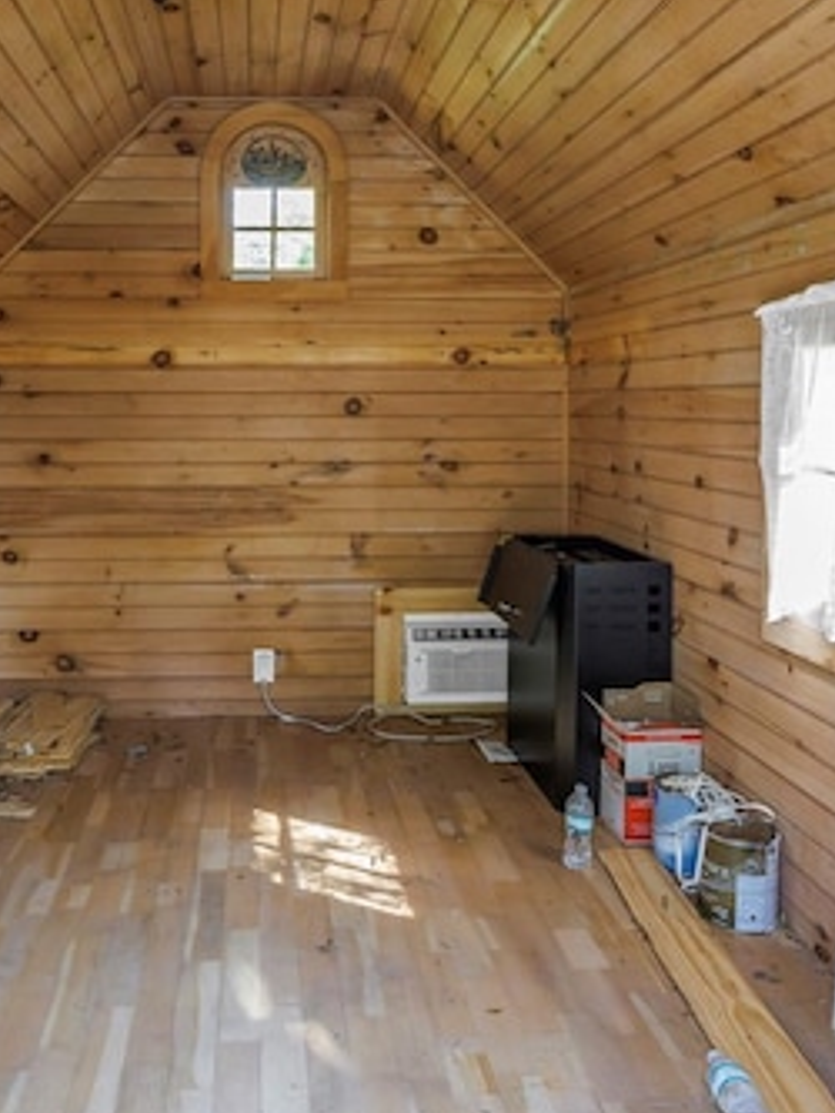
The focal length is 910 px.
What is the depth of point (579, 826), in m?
3.041
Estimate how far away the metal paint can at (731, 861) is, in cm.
262.1
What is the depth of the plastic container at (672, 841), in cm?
285.3
